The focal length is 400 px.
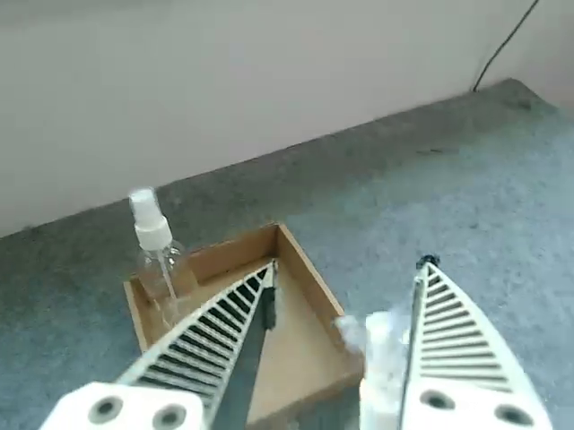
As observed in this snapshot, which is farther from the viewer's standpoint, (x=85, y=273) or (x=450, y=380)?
(x=85, y=273)

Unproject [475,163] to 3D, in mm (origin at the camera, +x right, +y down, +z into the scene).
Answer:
(243, -66, 524)

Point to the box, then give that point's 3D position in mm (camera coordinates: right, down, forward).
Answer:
(304, 348), at (15, 115, 346)

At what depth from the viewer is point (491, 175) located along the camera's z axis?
20.01 inches

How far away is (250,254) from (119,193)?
18.4 cm

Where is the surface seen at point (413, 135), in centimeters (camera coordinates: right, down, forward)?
(17.7, -11.0, 56.6)

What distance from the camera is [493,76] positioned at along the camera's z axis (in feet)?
2.146

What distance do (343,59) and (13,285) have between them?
0.436 meters

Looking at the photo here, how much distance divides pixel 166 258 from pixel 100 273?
0.471 feet

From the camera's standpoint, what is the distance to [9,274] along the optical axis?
0.402m

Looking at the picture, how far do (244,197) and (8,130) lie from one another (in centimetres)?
23.8

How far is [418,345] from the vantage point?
0.090m

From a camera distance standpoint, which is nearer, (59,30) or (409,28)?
(59,30)

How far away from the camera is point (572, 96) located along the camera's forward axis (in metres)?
0.810

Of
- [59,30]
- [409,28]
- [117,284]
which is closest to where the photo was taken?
[59,30]

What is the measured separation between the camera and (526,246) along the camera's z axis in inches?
16.82

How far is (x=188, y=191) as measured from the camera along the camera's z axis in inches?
19.12

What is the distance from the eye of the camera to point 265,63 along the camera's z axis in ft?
1.483
